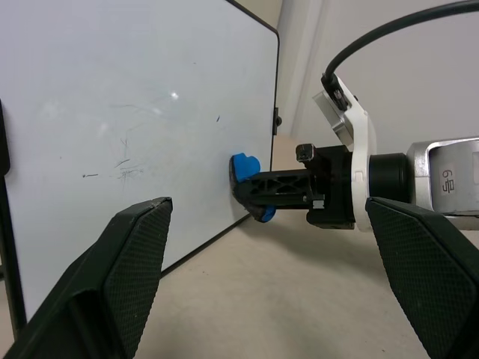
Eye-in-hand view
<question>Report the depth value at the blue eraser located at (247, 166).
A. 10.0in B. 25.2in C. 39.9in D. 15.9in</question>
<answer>A. 10.0in</answer>
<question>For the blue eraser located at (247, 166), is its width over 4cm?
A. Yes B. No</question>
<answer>B. No</answer>
